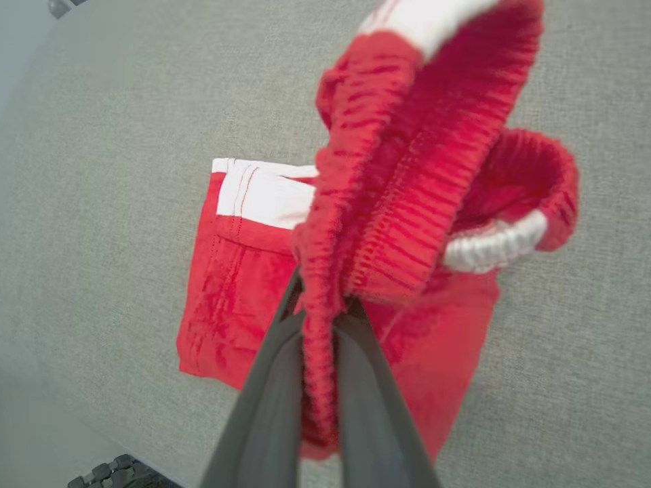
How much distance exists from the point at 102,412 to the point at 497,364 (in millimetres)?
296

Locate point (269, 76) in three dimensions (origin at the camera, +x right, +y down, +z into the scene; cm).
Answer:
(-4.7, -13.9, 27.4)

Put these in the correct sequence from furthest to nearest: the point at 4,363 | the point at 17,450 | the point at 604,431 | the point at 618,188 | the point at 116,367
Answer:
the point at 17,450 → the point at 4,363 → the point at 116,367 → the point at 618,188 → the point at 604,431

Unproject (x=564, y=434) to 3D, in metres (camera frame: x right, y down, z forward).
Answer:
(0.117, 0.094, 0.166)

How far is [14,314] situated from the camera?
30.6 centimetres

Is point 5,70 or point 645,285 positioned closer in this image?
point 645,285

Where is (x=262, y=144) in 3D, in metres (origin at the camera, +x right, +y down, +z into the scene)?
(-0.049, -0.077, 0.255)

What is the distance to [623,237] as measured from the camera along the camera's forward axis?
0.18 m

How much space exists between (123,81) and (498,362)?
413mm

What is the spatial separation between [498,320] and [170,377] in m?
0.22

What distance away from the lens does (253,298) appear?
21.1cm

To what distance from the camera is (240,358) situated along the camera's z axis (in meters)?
0.21

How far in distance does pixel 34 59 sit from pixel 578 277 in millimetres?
661

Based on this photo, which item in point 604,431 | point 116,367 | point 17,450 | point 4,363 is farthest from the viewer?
point 17,450

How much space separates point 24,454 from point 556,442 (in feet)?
3.07

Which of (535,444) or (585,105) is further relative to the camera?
(585,105)

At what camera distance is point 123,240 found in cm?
27.3

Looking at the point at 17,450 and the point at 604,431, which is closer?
the point at 604,431

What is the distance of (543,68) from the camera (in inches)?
8.40

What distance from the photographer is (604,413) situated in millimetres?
163

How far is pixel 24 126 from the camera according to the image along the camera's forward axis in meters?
0.38

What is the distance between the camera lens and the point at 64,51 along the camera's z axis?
0.40 meters

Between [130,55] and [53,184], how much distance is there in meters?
0.16
